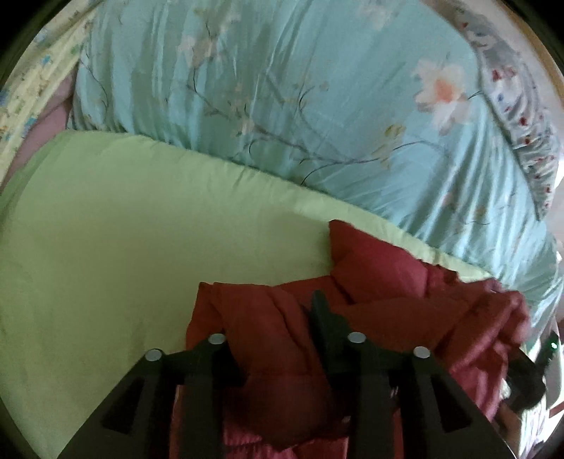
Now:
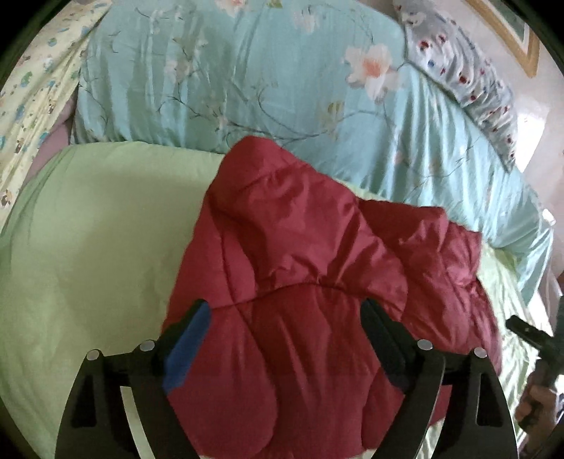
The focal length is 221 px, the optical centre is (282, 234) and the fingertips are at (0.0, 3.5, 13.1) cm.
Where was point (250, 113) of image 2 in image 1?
[285, 119]
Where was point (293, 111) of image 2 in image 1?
[342, 126]
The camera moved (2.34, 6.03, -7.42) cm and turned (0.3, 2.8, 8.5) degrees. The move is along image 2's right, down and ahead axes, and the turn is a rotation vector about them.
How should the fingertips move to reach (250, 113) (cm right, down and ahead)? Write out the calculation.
Match in image 1: (285, 119)
Lens distortion: too large to triangulate
Depth by eye ~ 28.4 cm
Right of the camera ~ -4.8 cm
Down from the camera ~ -17.6 cm
From the fingertips = (right, down, depth) - fingertips = (-4.8, -17.6, 28.4) - (0.0, 3.5, 13.1) = (-4.8, -21.1, 15.3) cm
Is that point where the fingertips would close? no
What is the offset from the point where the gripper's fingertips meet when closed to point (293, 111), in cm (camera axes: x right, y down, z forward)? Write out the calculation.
Match in image 1: (342, 126)
Lens distortion: too large to triangulate
Depth by eye ~ 27.2 cm
Right of the camera ~ 1.5 cm
Down from the camera ~ -17.1 cm
From the fingertips = (right, down, depth) - fingertips = (1.5, -17.1, 27.2) - (0.0, 3.5, 13.1) = (1.5, -20.6, 14.1) cm
Is that point where the fingertips would close? no
